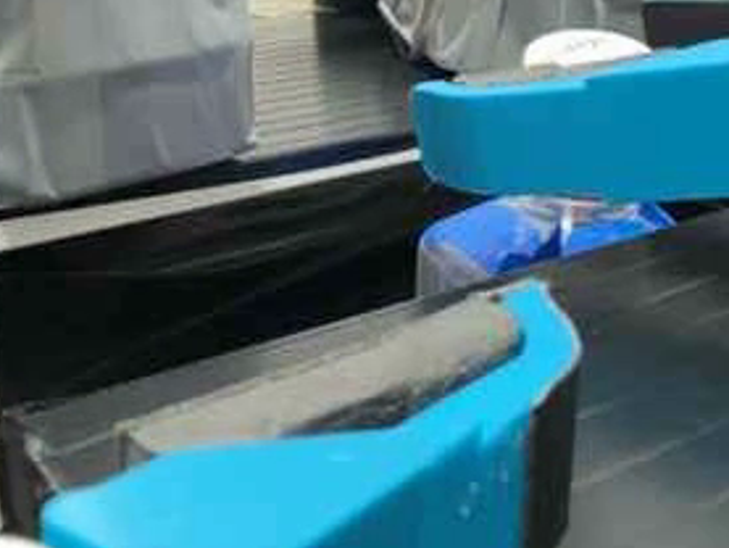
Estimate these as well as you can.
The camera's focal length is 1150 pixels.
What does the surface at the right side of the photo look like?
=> It is a dark, smooth surface with faint lighter streaks across it.
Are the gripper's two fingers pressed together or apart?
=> They are apart, with a gap between them.
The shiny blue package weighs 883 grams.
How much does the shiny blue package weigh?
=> The shiny blue package weighs 883 grams.
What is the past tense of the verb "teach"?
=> Taught
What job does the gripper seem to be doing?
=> Picking up or sorting packaged items
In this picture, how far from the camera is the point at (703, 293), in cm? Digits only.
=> 25.9
